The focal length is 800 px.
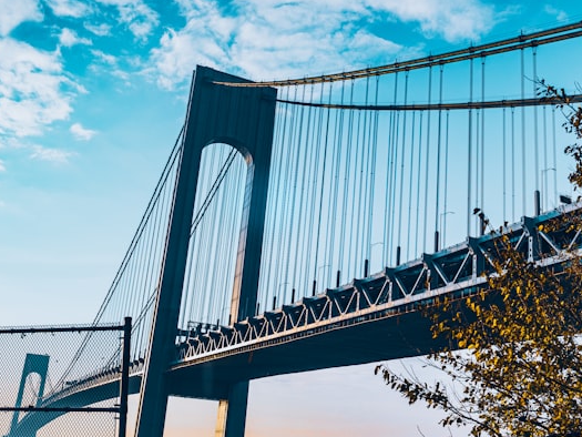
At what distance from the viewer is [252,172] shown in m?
48.5

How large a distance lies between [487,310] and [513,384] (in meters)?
0.93

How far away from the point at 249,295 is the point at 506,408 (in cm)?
3766

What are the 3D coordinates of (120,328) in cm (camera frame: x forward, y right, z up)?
(877, -181, -119)

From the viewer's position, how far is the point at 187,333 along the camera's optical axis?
151ft

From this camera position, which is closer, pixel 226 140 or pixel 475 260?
pixel 475 260

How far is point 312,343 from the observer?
124 feet

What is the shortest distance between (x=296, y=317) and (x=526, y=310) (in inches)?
1199

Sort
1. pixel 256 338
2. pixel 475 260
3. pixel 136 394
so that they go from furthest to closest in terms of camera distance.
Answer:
pixel 136 394, pixel 256 338, pixel 475 260

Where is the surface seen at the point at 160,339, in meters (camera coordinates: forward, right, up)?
(43.89, -6.96, -6.56)

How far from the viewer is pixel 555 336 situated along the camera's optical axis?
28.2 ft

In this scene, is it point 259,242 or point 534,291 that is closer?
point 534,291

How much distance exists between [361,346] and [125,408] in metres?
30.2

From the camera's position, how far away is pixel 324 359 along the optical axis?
41744mm

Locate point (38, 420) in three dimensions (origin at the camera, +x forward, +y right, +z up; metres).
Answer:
(10.20, -3.09, -2.50)

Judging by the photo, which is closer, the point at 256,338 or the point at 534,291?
the point at 534,291

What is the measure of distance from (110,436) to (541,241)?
17562 mm

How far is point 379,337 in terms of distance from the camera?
3525 centimetres

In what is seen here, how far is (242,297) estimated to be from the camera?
150 feet

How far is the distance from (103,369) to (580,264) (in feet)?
22.5

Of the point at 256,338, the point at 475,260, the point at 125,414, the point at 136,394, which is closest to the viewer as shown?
the point at 125,414

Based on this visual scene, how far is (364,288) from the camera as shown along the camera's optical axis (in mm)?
34016

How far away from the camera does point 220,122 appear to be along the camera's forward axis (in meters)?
49.8
